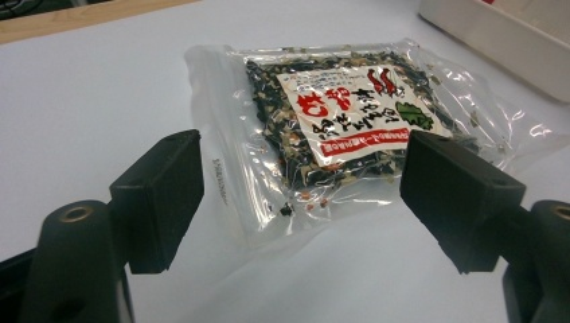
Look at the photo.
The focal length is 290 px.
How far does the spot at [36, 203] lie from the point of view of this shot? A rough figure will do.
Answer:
17 cm.
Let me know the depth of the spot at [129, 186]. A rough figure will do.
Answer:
7 cm.
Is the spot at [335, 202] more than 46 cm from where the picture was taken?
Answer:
No.
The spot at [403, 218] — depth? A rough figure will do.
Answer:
20 cm.
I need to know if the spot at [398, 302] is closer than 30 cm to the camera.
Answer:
Yes.
